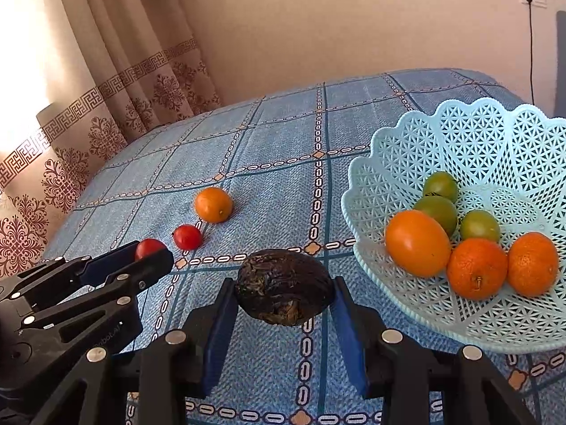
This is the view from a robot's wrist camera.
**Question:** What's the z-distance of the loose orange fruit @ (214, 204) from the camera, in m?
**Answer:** The z-distance from the camera to the loose orange fruit @ (214, 204) is 0.263 metres.

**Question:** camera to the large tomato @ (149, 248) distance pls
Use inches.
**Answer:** The depth of the large tomato @ (149, 248) is 7.0 inches.

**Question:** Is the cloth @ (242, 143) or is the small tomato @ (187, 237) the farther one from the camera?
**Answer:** In terms of distance to the camera, between the cloth @ (242, 143) and the small tomato @ (187, 237) the larger belongs to the cloth.

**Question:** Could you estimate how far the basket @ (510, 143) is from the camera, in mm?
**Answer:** The distance from the camera to the basket @ (510, 143) is 178 millimetres.

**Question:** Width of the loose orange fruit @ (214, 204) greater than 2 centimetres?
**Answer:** yes

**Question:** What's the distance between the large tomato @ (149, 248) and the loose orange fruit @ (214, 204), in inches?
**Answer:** The estimated distance from the loose orange fruit @ (214, 204) to the large tomato @ (149, 248) is 3.8 inches.

